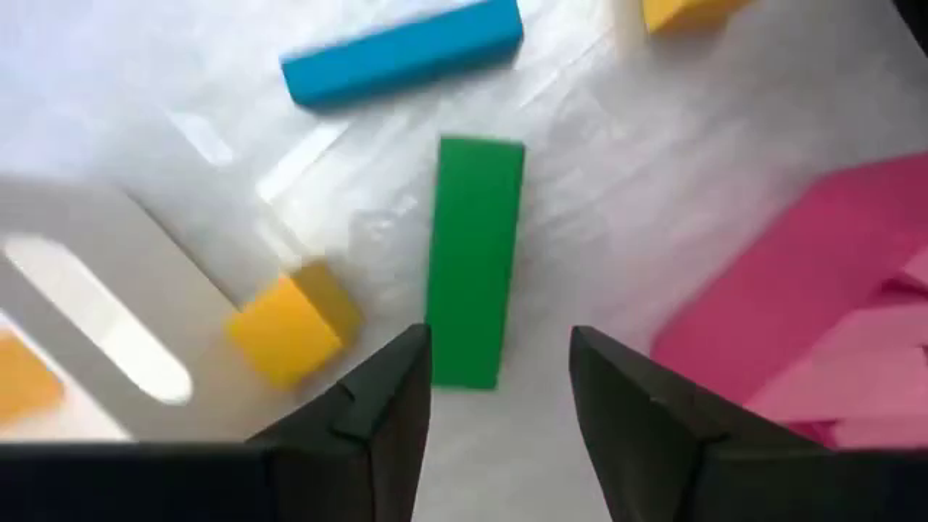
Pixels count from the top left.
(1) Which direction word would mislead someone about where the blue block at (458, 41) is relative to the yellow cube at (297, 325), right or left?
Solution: left
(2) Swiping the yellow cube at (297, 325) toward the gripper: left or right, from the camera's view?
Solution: right
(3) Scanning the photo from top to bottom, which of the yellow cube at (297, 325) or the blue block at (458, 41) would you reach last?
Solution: the yellow cube
